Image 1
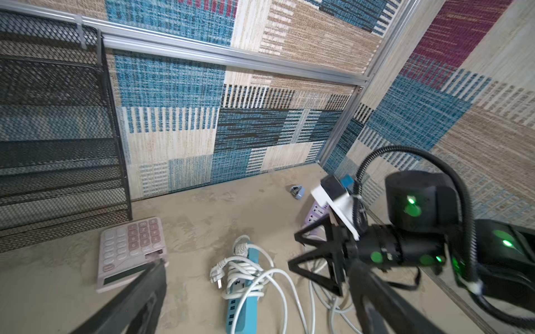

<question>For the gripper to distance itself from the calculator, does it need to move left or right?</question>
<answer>right</answer>
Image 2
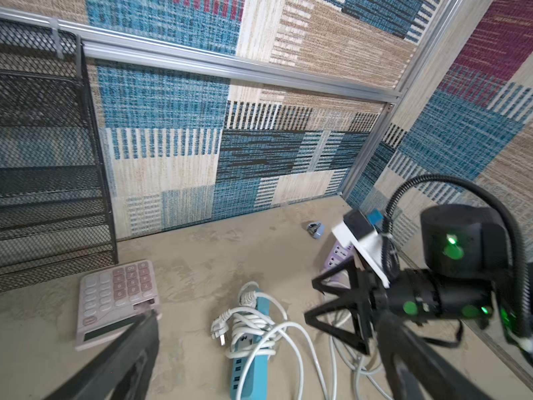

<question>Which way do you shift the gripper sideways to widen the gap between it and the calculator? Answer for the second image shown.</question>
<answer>right</answer>
